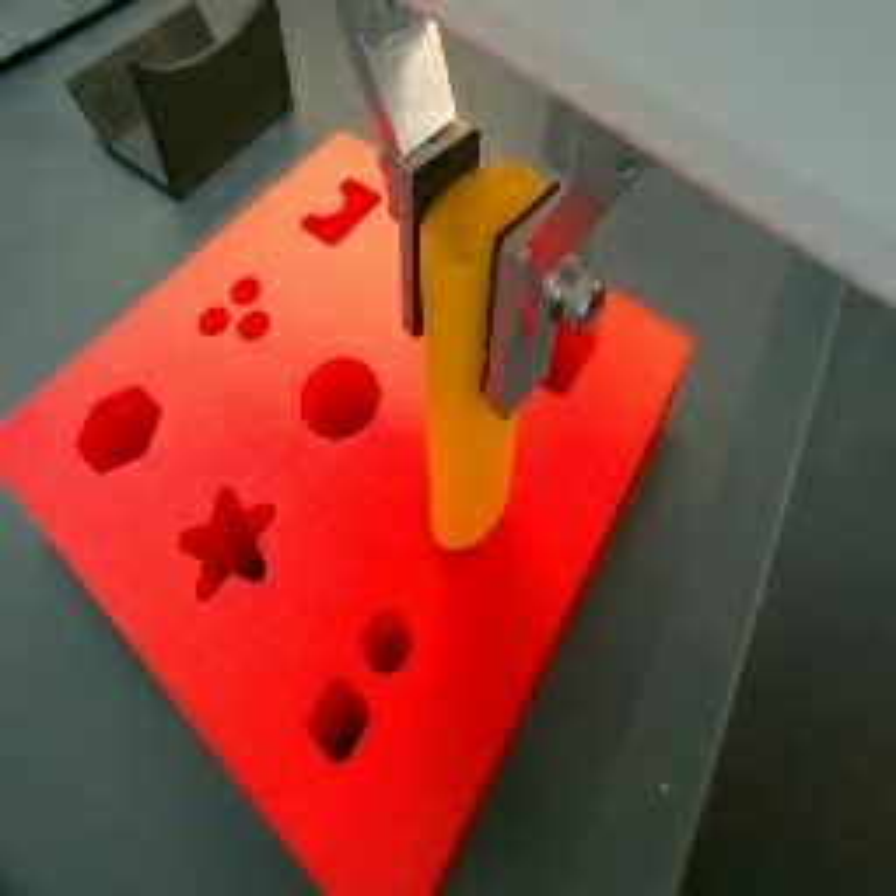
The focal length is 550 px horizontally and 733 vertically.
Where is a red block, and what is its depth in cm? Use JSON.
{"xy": [260, 540], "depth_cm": 21.2}
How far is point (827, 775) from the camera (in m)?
0.173
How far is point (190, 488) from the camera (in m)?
0.222
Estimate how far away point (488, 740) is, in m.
0.180
